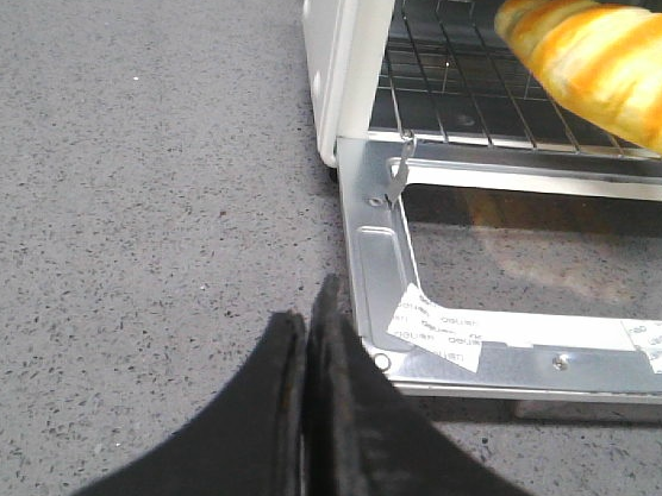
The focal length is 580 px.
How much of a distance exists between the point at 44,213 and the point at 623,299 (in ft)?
1.044

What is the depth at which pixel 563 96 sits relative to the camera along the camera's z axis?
0.304m

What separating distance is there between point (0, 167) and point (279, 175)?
0.537ft

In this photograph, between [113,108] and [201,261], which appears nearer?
[201,261]

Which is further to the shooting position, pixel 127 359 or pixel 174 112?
pixel 174 112

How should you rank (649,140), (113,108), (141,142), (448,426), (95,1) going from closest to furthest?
(448,426) < (649,140) < (141,142) < (113,108) < (95,1)

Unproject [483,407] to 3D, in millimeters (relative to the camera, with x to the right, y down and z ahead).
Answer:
(67, 70, 263)

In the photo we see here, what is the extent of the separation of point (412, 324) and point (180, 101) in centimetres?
26.5

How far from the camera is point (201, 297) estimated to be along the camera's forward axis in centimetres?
28.6

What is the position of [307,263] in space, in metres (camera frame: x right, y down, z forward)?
(-0.013, 0.008, 0.314)

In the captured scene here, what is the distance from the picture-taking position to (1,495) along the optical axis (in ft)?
0.683

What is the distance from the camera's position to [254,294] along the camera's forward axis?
0.961ft

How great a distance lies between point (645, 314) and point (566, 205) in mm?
91

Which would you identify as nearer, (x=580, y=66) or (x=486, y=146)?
(x=580, y=66)

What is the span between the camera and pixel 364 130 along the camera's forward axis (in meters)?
0.331

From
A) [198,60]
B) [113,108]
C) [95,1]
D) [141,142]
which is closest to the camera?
[141,142]

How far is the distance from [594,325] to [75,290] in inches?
9.38

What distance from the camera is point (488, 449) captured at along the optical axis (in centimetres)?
24.9

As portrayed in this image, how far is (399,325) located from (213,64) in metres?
0.316

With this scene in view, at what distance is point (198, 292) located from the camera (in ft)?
0.949

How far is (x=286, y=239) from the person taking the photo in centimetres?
32.5

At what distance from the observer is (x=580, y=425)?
0.263 metres

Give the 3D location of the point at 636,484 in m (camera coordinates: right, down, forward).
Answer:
(0.123, 0.096, 0.245)
